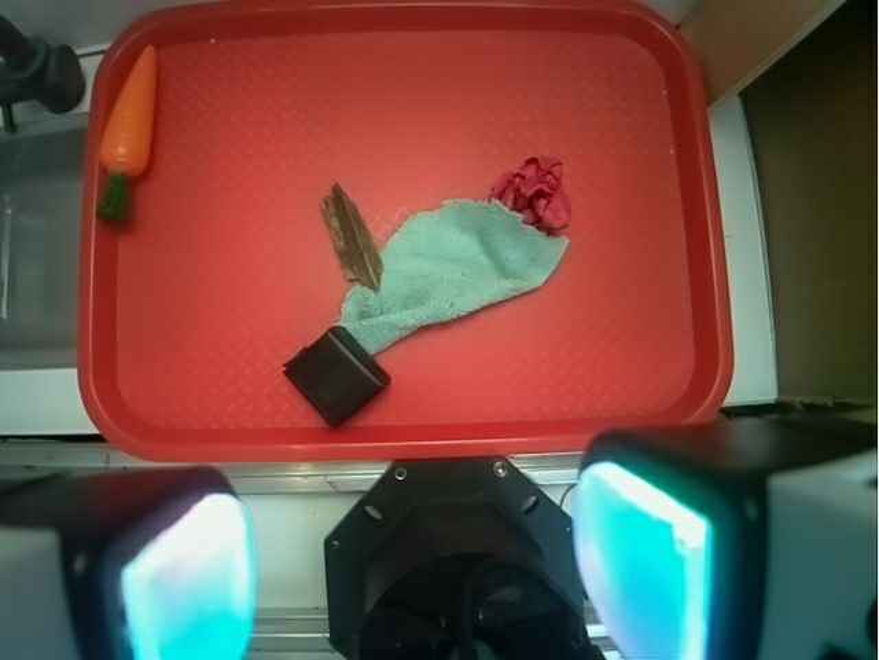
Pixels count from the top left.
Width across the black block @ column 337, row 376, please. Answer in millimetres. I'd estimate 44 millimetres.
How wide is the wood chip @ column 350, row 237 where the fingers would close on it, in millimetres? Looks like 25 millimetres.
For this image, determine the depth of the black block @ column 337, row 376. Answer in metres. I'd estimate 0.265 metres.
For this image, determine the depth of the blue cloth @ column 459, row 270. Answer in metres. 0.283 metres.
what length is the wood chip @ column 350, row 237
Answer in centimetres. About 7.0 centimetres, I think.
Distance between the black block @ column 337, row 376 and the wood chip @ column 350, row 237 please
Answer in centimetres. Around 8.6 centimetres, point to point.
